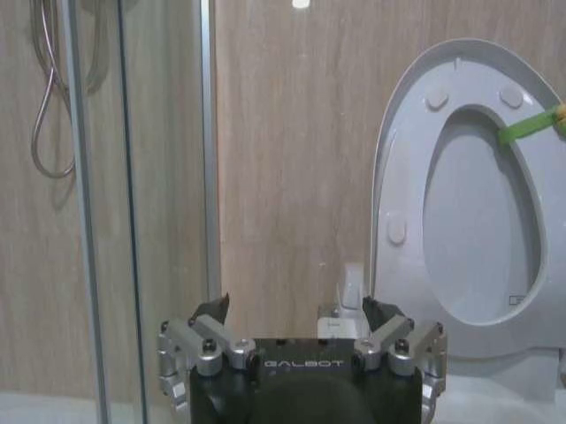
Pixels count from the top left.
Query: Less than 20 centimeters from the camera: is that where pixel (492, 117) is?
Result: nope
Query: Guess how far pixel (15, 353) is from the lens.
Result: 101.3 centimeters
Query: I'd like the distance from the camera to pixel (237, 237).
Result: 92.5 centimeters
